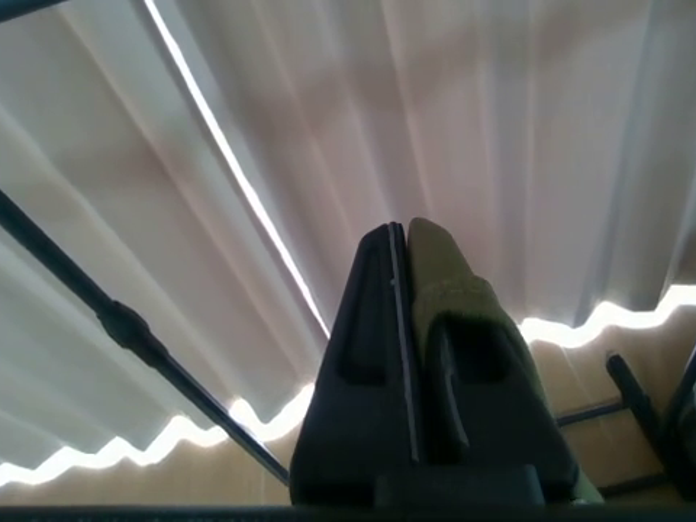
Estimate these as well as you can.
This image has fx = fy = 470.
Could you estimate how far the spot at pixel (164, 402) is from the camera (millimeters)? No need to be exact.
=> Roughly 1127 mm
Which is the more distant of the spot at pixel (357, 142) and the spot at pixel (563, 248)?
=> The spot at pixel (563, 248)
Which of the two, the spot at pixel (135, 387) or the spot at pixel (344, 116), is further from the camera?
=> The spot at pixel (135, 387)
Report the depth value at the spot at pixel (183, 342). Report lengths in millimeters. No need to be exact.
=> Roughly 950 mm
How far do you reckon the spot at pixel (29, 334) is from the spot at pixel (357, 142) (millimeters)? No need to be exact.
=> Roughly 719 mm
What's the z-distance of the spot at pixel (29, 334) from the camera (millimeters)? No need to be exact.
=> Roughly 900 mm
